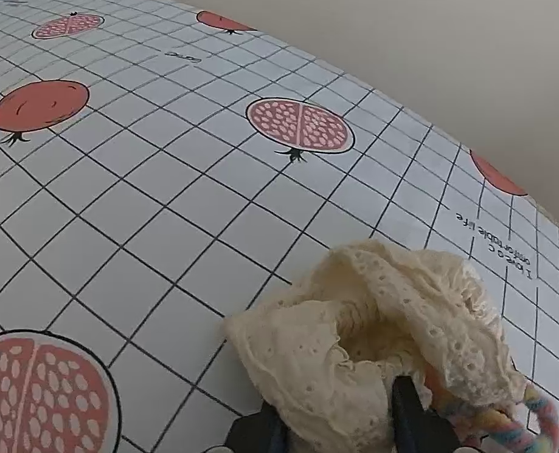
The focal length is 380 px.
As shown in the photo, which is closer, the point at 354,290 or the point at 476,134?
the point at 354,290

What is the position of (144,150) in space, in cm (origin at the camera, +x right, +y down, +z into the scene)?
(-7.1, -4.1, 18.6)

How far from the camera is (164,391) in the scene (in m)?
0.113

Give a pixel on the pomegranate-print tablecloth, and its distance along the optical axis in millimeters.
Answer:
(108,214), 155 millimeters

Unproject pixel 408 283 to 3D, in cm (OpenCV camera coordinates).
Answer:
(4.2, 1.8, 11.7)

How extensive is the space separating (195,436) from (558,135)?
1.324 feet

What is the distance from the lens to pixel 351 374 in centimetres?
10.0

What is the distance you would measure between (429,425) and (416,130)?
249mm

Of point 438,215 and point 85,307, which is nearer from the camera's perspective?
point 85,307

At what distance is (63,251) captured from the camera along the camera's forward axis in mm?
138

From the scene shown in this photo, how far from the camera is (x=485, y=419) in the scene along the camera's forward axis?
0.334ft

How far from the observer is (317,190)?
198 mm

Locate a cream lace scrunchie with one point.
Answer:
(370, 348)

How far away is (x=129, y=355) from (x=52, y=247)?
6.0cm

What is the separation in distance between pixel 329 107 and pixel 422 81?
160 mm

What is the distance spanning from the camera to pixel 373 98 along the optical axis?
0.294 meters

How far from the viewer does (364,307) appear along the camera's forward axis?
119mm

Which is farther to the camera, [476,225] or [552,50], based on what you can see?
[552,50]

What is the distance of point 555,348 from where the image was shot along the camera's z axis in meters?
0.172
